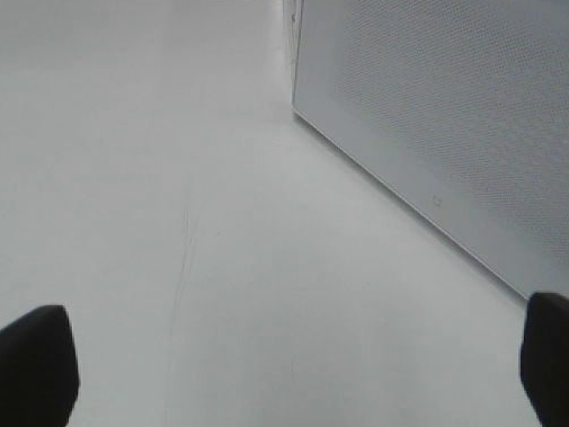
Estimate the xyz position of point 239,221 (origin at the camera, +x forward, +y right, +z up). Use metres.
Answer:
(0.463, -0.037, -0.007)

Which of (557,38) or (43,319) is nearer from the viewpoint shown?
(43,319)

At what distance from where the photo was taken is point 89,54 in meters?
0.608

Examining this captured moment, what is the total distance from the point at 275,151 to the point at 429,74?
6.92 inches

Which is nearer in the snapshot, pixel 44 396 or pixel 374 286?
pixel 44 396

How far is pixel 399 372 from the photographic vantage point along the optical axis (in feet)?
1.250

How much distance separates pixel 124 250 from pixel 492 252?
284 mm

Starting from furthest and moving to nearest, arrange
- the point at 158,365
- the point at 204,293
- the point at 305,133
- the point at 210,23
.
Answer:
the point at 210,23, the point at 305,133, the point at 204,293, the point at 158,365

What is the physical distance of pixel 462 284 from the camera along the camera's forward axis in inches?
16.88

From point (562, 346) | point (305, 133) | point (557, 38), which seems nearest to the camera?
point (562, 346)

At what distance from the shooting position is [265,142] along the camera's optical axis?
527 mm

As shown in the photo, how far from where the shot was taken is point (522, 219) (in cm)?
38.1

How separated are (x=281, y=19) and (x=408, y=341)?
43.2cm

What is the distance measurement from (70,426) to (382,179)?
0.992 ft

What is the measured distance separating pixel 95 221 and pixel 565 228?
35.0cm

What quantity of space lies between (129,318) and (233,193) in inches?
5.48

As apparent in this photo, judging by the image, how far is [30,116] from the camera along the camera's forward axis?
539 mm

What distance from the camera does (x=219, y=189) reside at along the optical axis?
19.12 inches

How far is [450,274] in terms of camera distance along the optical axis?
0.435 meters

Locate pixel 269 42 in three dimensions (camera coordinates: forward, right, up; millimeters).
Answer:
(635, -17, 196)

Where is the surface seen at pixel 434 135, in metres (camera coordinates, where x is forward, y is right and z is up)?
(0.412, 0.112, 0.058)

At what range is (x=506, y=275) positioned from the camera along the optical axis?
42.1 centimetres
